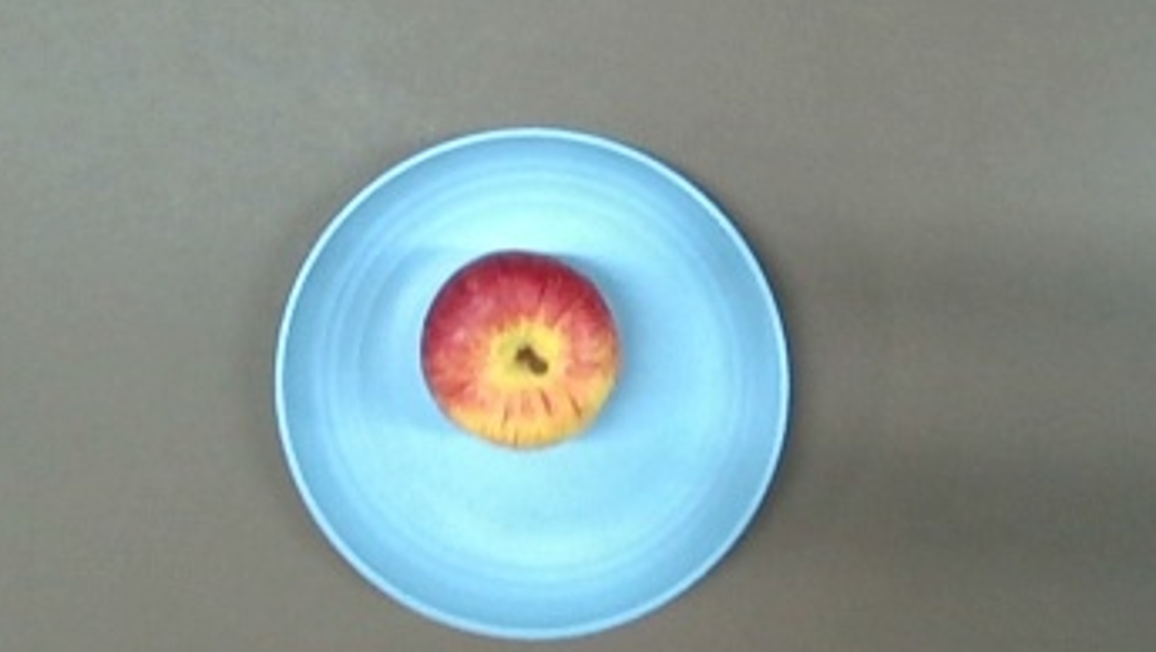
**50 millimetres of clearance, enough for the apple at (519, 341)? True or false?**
false

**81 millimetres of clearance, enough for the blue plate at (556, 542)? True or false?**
false

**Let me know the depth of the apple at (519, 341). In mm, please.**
That's 465 millimetres.

